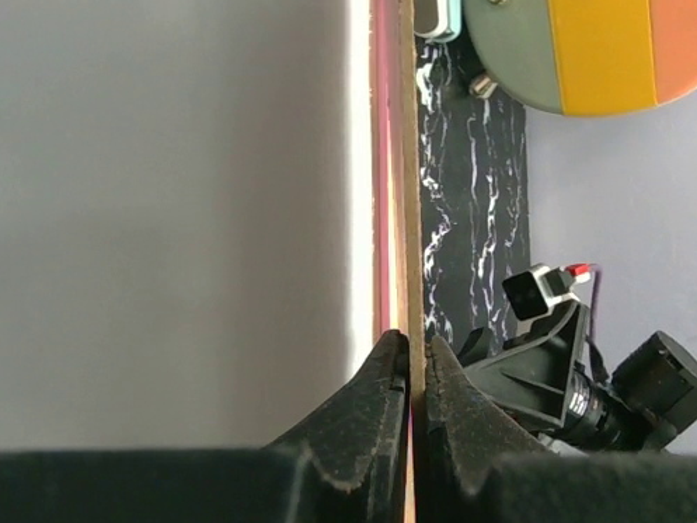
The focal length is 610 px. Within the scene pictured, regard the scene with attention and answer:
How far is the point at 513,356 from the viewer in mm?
417

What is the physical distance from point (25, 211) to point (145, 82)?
0.085 m

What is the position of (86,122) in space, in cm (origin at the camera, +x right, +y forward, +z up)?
(-11.3, 28.1, 6.0)

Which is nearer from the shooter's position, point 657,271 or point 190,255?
point 190,255

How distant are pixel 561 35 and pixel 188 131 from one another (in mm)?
333

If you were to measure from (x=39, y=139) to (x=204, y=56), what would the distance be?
0.329ft

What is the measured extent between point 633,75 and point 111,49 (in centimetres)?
39.2

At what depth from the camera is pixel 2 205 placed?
25.4cm

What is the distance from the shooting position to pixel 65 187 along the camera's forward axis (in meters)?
0.274

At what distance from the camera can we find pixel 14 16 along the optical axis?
25.8cm

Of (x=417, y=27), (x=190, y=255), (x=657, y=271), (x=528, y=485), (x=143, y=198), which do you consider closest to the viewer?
(x=528, y=485)

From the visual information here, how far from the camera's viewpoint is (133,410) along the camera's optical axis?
298mm

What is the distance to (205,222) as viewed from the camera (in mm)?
332

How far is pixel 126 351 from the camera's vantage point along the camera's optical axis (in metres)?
0.295

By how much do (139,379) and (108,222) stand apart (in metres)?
0.075

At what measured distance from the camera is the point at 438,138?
53.4 centimetres

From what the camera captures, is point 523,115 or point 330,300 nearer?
point 330,300

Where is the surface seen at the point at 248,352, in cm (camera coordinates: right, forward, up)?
(-5.5, 35.5, -5.2)

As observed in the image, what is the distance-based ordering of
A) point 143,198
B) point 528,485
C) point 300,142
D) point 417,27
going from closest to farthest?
point 528,485 → point 143,198 → point 300,142 → point 417,27

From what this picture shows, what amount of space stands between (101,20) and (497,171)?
443 mm

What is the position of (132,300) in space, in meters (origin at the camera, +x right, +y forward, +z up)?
(-0.100, 0.298, -0.019)

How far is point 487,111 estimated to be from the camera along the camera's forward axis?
61.8cm

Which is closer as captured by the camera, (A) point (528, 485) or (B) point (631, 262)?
(A) point (528, 485)
